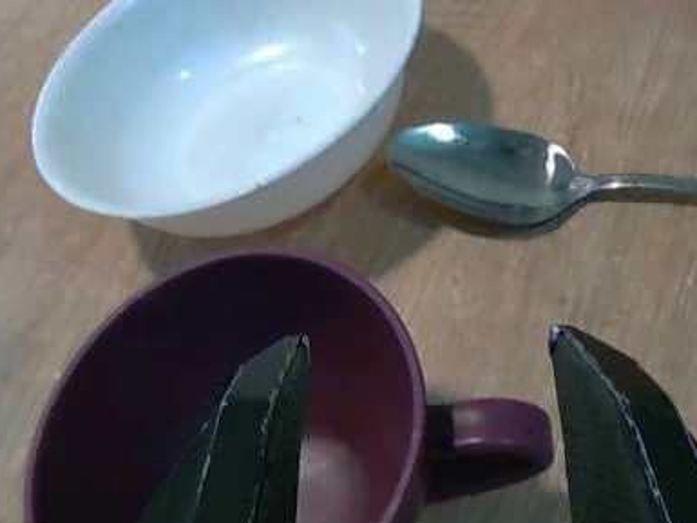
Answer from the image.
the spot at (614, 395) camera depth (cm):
8
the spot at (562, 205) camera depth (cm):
24
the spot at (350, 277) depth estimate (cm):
18
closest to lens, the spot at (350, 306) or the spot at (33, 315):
spot at (350, 306)
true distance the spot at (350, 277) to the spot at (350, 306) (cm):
1
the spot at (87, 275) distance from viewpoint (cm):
29
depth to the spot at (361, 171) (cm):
28
